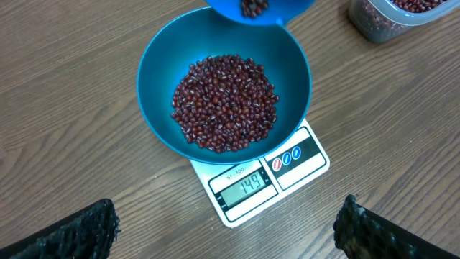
- Aim at the deep blue bowl near column 202, row 35 image vertical direction: up
- the scale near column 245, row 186 L-R distance from jaws (inches; use signs: + is left): -0.7
- the deep blue bowl near column 202, row 35 left-right offset relative to the gripper (inches; positive means left): 1.3
- the deep blue bowl near column 202, row 35 camera distance (inches): 10.7
